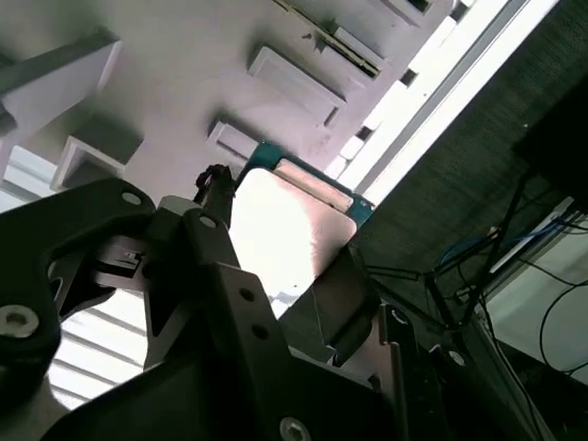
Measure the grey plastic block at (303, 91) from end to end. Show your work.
Real span ≈ 5.5 cm
Edges: (256, 58), (336, 115)
Span in the image = √((336 - 256)² + (115 - 58)²) = 98 px
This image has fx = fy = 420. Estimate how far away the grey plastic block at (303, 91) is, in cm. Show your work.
Depth = focal length · real span / span in the image = 420 · 5.5 / 98 = 23.6 cm
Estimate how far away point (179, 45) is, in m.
0.234
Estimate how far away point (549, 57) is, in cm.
98.4
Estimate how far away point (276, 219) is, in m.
0.143
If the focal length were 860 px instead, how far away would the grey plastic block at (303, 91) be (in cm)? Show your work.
Depth = focal length · real span / span in the image = 860 · 5.5 / 98 = 48.3 cm
